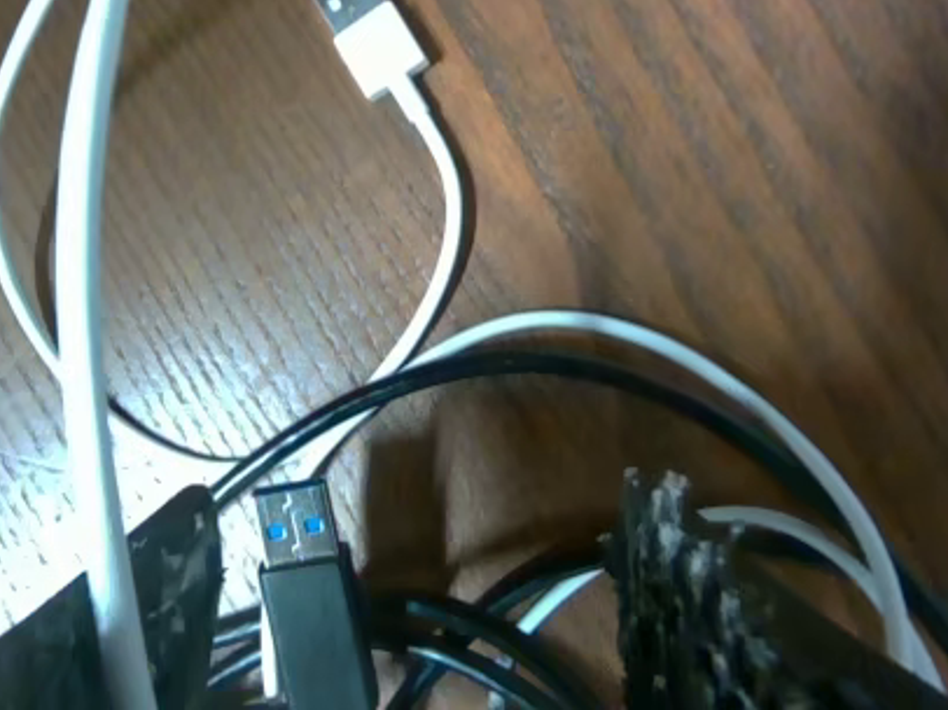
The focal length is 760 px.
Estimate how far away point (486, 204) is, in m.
0.146
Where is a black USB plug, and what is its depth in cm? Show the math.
Position in the image: (307, 578)
Endpoints: (264, 608), (355, 591)
Size in pixels = sqrt((355 - 264)^2 + (608 - 591)^2) = 93 px
Physical size ≈ 1.5 cm
Distance = focal length * physical size / size in pixels = 760 * 1.5 / 93 = 12.3 cm
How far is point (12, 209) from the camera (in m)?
0.157
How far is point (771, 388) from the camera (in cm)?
13.8
